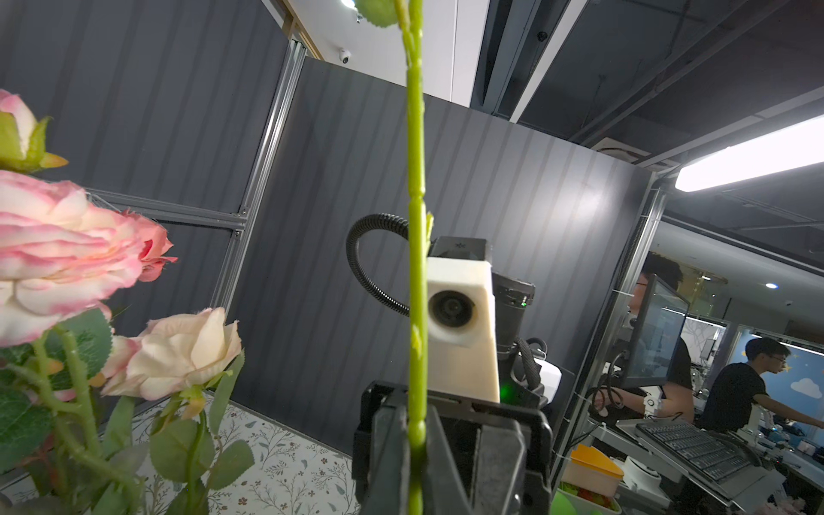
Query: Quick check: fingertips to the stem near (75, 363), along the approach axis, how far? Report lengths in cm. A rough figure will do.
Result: about 4 cm
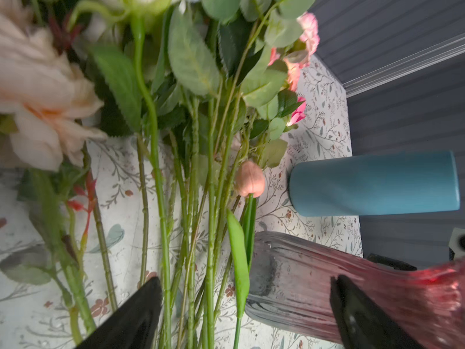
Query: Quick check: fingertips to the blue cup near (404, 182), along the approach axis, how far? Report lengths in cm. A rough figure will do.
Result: about 15 cm
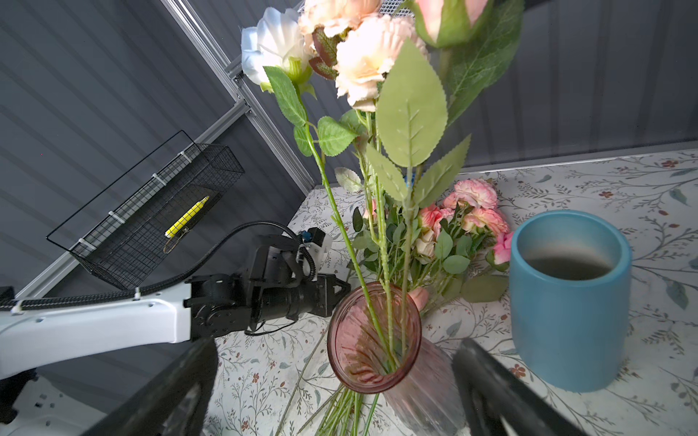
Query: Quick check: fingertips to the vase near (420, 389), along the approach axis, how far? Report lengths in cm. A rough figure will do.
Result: about 9 cm
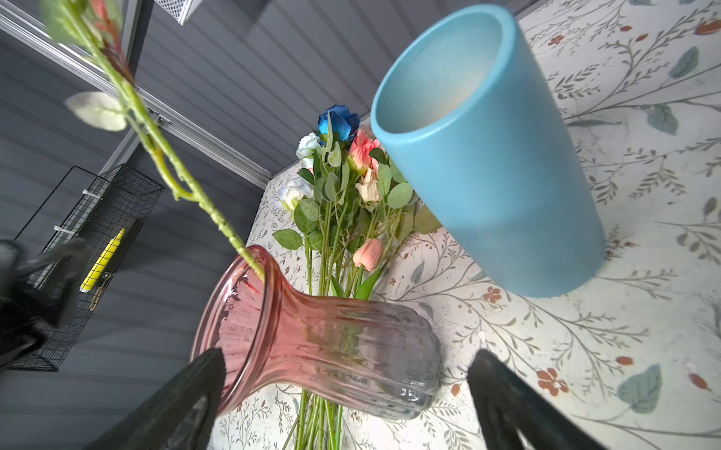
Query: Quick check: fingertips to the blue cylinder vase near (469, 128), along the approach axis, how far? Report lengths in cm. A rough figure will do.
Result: about 5 cm
